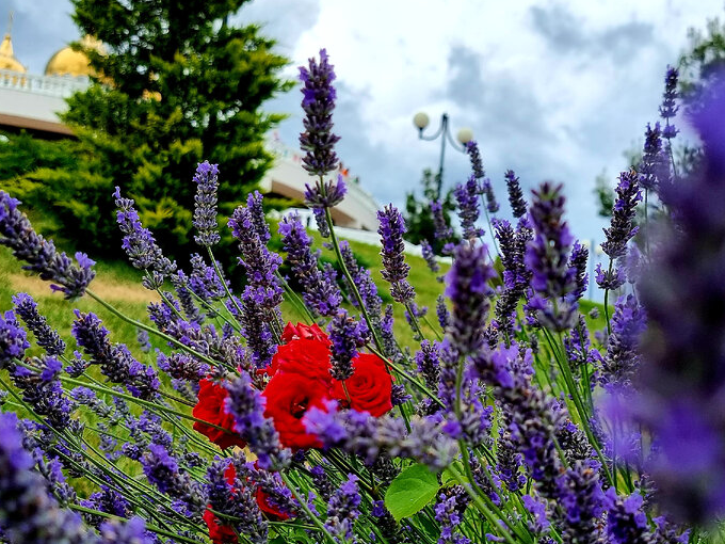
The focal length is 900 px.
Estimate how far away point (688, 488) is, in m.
0.20
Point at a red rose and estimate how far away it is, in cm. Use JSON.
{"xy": [295, 402], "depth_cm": 47.6}
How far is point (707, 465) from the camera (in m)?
0.20
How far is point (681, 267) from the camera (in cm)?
19.1
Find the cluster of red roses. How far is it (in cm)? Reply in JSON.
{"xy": [289, 405], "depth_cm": 47.2}
